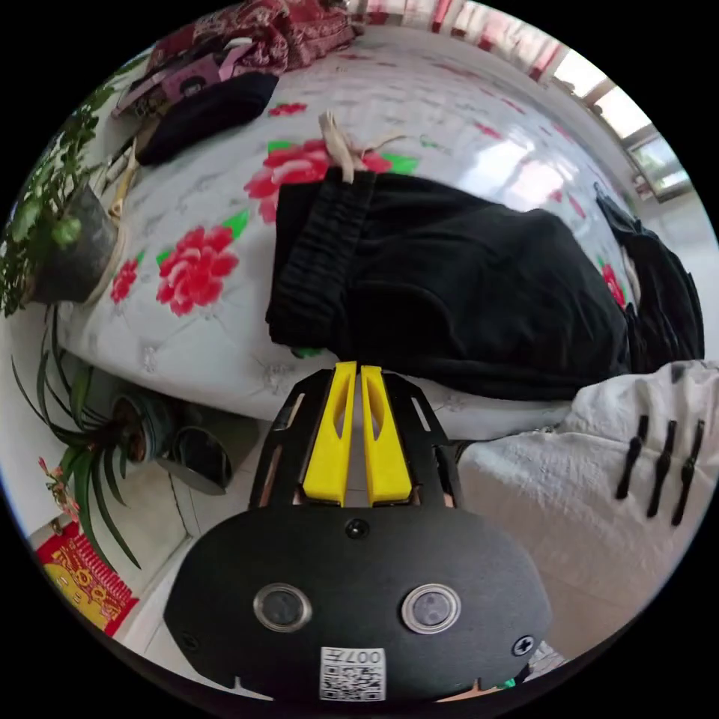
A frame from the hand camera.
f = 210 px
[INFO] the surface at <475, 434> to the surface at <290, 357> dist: 0.203 m
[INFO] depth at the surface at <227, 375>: 0.169 m
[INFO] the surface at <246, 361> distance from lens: 0.171 m
